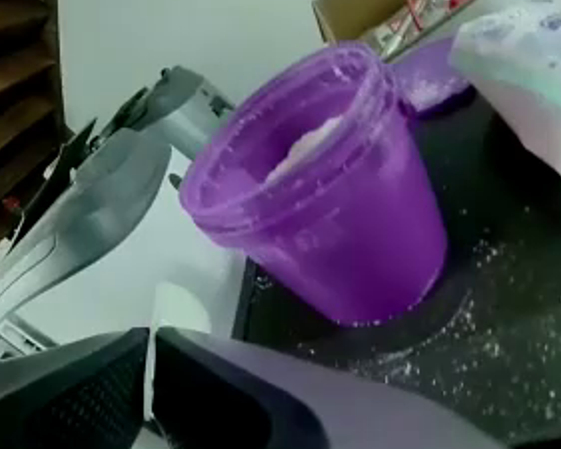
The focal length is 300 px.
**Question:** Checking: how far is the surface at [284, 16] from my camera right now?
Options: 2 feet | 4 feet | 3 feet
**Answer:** 4 feet

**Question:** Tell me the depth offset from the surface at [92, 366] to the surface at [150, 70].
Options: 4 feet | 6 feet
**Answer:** 4 feet

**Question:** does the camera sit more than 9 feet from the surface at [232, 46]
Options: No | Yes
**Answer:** No

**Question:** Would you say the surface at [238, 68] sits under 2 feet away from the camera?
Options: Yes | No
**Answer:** No

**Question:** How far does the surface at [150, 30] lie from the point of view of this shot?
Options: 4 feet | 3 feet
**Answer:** 4 feet

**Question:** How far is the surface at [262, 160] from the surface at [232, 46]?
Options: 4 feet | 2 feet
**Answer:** 4 feet

